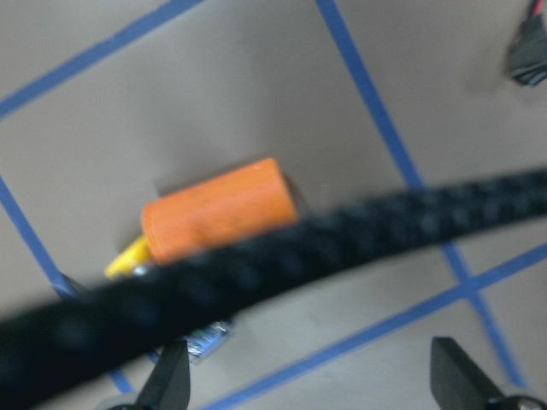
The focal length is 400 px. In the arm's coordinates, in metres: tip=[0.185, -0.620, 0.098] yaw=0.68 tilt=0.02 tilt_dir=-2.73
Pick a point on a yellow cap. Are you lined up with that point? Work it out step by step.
Yellow cap: at (138, 254)
Going straight down, the gripper lands at: (299, 276)
Gap right in the picture ≈ -0.093 m
Gap up in the picture ≈ 0.025 m
Picture right, in the arm's axes = (cos(yaw), sin(yaw)) = (cos(0.68), sin(0.68)) = (0.778, 0.629)
Picture up, in the arm's axes = (-sin(yaw), cos(yaw)) = (-0.629, 0.778)
Move = gap right * picture right + gap up * picture up = -0.093 * (0.778, 0.629) + 0.025 * (-0.629, 0.778) = (-0.088, -0.039) m
New position = tip + move = (0.185, -0.620) + (-0.088, -0.039) = (0.097, -0.659) m
Length of the move = sqrt((-0.088)^2 + (-0.039)^2) = 0.096 m
Lined up (within 0.02 m)? 0.096 >= 0.02, so no
